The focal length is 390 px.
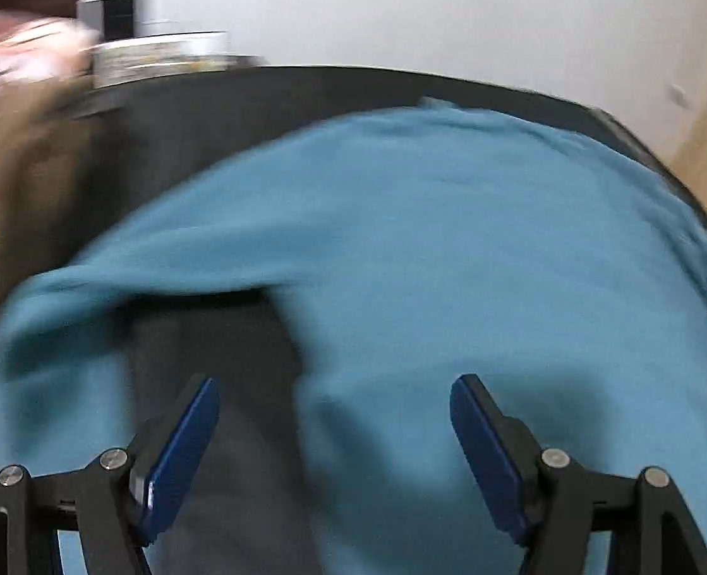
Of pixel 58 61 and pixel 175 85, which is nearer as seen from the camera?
pixel 175 85

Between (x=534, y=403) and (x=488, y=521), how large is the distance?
7.5 centimetres

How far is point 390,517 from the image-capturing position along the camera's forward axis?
158 millimetres

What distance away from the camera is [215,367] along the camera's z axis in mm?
194

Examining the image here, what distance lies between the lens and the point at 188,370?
0.623 feet

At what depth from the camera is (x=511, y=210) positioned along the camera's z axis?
0.987ft

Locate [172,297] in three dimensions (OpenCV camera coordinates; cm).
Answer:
(-10.8, 0.7, 21.4)

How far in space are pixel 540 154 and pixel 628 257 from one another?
15.3cm

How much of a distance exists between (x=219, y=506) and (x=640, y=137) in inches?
54.16

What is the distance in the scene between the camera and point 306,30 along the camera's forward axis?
33.39 inches

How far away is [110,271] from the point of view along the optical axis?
0.626 ft

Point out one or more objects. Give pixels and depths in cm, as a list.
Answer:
- blue sweater (469, 258): 25.8 cm

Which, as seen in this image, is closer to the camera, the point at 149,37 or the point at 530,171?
the point at 530,171

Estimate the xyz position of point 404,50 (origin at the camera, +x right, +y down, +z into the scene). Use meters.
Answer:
(0.139, -0.618, 0.875)

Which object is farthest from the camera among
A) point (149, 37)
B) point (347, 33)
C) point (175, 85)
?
point (347, 33)

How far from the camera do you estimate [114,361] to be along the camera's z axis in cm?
18.4

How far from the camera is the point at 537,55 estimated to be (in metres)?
0.82

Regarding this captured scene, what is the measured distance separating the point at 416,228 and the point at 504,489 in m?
0.21
